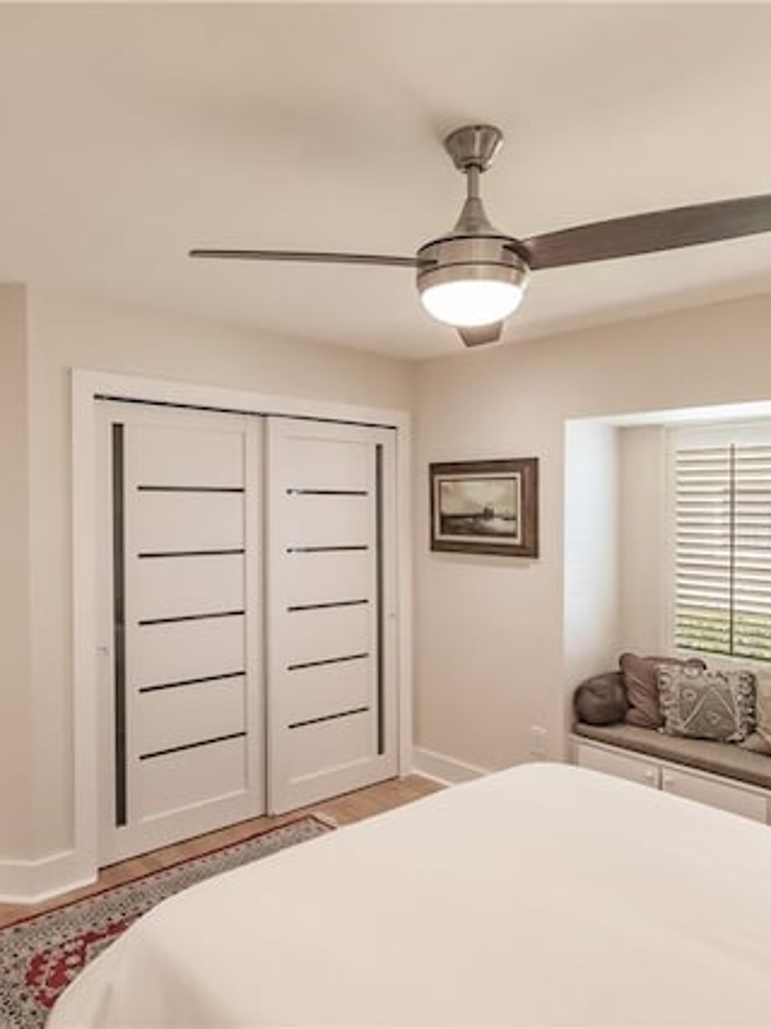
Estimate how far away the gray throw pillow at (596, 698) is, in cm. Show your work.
Edge pixels: (572, 698), (627, 698)
True size ~ 27.0 cm
Size in the image = 627 - 572 = 55 px
Focal length ~ 730 px
Depth = focal length * true size / size in the image = 730 * 27.0 / 55 = 358.4 cm
